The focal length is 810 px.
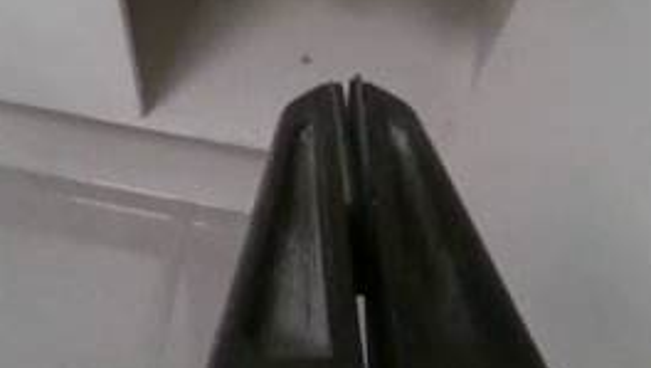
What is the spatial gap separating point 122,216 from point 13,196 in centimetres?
11.2

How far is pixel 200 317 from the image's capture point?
77.0 centimetres

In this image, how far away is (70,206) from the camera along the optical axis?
80.6 cm

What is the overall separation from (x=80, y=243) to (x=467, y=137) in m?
0.40

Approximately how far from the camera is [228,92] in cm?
69.1

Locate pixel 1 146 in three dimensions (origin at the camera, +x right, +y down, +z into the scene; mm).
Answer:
(-322, -37, 788)

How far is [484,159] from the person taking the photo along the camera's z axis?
0.59 m

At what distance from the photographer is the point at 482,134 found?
0.58m

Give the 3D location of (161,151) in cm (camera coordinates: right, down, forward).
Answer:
(-16.4, -3.3, 80.1)

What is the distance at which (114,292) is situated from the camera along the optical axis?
775mm

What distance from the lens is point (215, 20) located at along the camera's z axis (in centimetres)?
71.7

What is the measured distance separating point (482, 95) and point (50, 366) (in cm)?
46.4

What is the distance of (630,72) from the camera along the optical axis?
0.39 m

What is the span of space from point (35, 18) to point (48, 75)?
7.6 centimetres

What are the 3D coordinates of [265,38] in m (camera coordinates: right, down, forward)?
(-0.055, -0.130, 0.715)

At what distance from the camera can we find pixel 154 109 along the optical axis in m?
0.68
